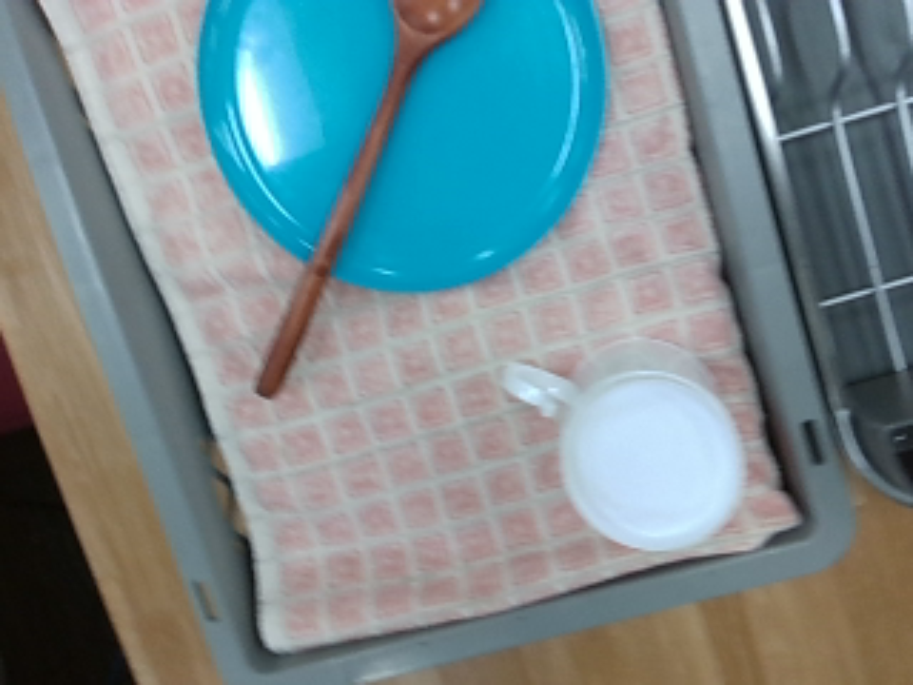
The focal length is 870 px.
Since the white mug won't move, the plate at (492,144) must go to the right in the image to meet it.
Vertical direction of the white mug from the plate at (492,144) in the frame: down
